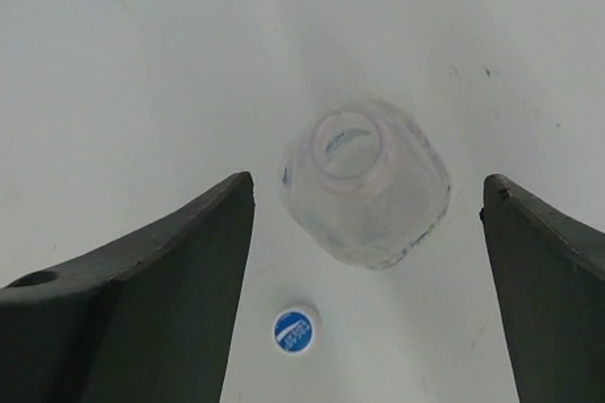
> Say whether the uncapped bottle located at (x=398, y=206) is less than 0.16 m from the pincer tips. (yes/no)
No
